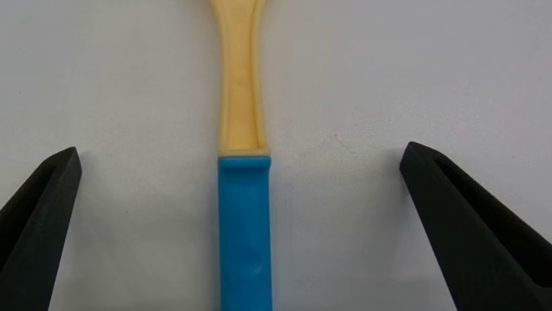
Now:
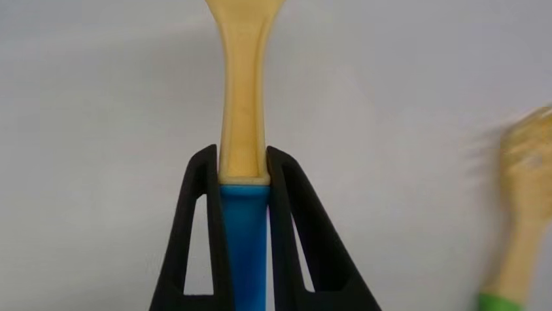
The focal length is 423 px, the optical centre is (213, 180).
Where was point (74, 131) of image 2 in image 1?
[28, 19]
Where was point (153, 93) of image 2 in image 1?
out of view
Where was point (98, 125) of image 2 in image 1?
[64, 10]
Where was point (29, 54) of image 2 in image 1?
out of view
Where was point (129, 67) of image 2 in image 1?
out of view
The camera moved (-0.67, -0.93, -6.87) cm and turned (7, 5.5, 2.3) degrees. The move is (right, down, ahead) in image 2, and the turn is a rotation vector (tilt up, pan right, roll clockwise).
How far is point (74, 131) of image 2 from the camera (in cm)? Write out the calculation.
Match in image 1: (28, 19)
Lens distortion: small
Without the rotation = (28, 19) rotated by (-7, -5.5, -2.3) degrees = (-20, 78)
Parallax in x = -20 - 74 = -94 px
Pixels from centre = -20 - 213 = -233 px
Depth = (focal length · move right - pixels from centre · move ahead) / parallax = (423 · (-0.67) - (-233) · (-6.87)) / (-94) = (-283.41 - 1600.71) / (-94) = -1884.12 / (-94) = 20.0 cm
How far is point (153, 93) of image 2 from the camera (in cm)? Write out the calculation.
Match in image 1: out of view, so can't triangulate
Depth by eye ≈ 20.8 cm
